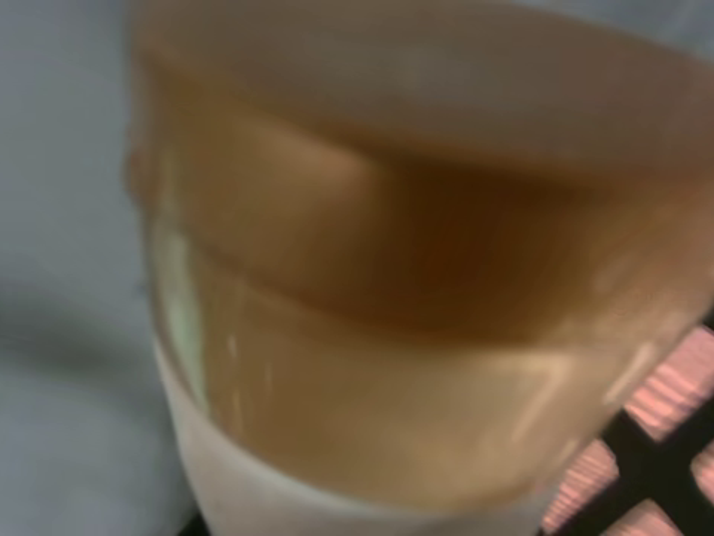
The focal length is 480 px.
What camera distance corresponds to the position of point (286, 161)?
0.165 metres

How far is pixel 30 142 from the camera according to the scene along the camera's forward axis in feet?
0.493

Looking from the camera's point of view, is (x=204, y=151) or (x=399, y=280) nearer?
(x=204, y=151)

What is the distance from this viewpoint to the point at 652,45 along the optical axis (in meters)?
0.171

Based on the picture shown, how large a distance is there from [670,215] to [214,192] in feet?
0.584

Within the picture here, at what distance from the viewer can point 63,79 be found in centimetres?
14.4

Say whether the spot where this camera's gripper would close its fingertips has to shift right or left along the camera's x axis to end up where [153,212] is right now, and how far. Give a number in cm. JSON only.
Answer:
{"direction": "left", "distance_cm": 6.3}

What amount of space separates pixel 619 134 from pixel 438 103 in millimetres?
71

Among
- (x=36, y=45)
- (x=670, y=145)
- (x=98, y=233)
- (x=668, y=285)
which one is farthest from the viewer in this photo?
(x=668, y=285)

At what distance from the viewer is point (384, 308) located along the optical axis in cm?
18.5

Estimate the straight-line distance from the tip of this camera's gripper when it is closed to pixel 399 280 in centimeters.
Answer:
9.7

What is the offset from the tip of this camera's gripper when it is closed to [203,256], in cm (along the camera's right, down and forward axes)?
(-4.8, -3.8, 7.6)

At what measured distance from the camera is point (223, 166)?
16.3cm

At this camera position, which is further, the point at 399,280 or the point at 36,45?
the point at 399,280

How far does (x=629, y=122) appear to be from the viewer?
0.607 feet

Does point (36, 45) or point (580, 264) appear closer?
point (36, 45)

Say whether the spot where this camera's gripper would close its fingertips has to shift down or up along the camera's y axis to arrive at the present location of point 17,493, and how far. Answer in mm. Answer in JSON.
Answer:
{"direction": "down", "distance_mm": 72}

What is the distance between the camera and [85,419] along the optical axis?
20.0 cm

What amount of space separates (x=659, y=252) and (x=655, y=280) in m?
0.012

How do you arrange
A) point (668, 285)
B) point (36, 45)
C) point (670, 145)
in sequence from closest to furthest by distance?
point (36, 45), point (670, 145), point (668, 285)

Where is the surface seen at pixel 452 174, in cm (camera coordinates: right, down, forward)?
(3.4, -3.3, 17.7)

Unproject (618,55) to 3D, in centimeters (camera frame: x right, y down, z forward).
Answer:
(9.0, -7.3, 17.3)

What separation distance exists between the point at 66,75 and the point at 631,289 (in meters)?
0.227

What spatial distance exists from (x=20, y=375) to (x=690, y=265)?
28.1 centimetres

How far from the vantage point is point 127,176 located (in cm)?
15.7

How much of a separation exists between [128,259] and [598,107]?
0.180 m

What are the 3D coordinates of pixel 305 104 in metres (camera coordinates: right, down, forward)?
(-0.018, -0.055, 0.163)
